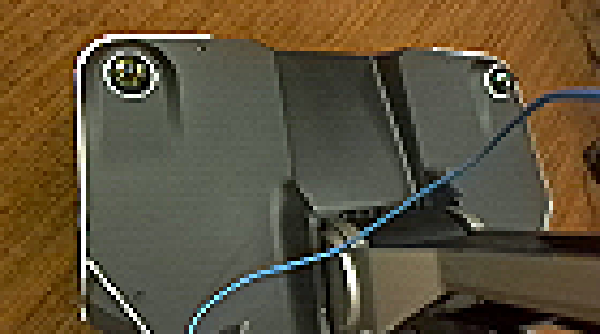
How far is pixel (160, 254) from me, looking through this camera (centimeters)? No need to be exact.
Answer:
Close to 40 centimeters.
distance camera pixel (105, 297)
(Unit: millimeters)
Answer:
Looks like 379 millimeters.
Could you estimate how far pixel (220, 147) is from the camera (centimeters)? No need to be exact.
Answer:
Somewhere near 45 centimeters.
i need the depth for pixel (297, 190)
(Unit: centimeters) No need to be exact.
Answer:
46 centimeters from the camera.
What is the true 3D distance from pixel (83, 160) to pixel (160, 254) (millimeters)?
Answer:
Best guess: 125 millimeters.
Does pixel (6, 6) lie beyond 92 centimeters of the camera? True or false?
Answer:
False.
